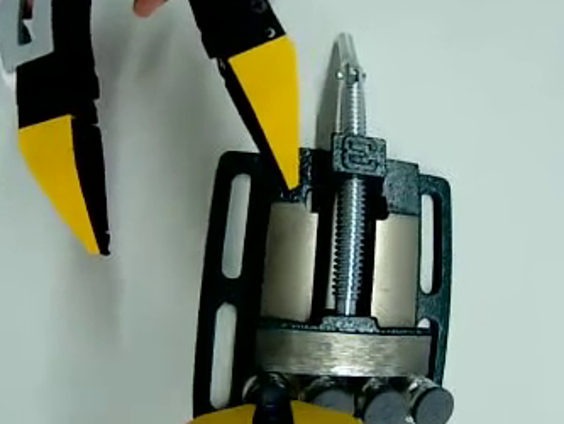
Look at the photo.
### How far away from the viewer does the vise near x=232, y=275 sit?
About 18.6cm

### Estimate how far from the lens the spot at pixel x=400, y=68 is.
About 22.7cm

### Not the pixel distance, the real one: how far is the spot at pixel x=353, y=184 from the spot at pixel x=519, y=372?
About 17.1cm

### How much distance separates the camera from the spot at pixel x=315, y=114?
About 21.3cm

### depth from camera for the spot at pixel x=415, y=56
About 23.1cm

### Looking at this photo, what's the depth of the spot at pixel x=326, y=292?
About 15.6cm

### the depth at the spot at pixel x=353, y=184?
About 16.3cm

